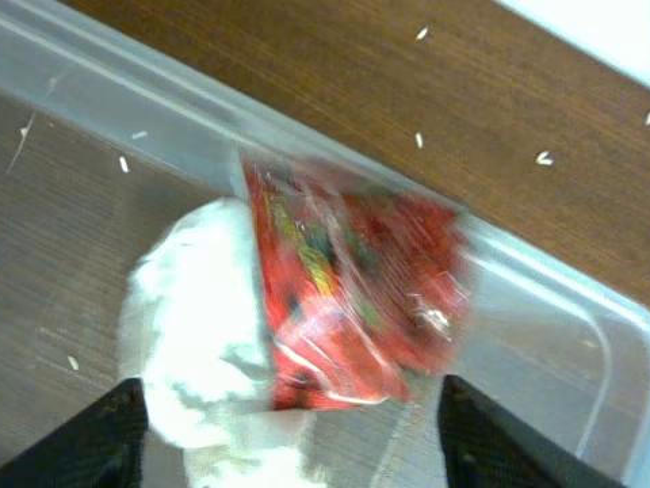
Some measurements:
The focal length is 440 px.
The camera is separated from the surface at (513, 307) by 21.7 centimeters.
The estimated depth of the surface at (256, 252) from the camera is 16.7 centimeters.
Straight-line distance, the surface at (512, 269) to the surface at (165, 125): 17.6 centimeters.
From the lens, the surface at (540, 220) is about 22.1 centimeters away.
